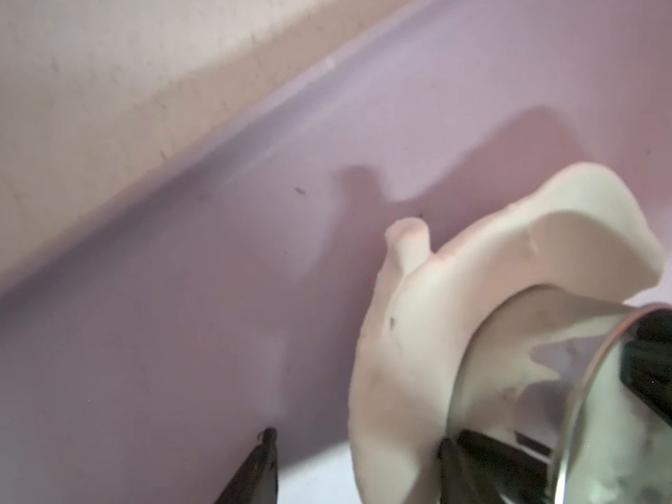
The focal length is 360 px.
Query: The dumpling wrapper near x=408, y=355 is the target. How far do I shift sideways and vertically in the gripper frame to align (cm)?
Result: 1.3 cm to the right; 2.9 cm up
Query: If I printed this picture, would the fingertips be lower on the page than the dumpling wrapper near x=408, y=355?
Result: yes
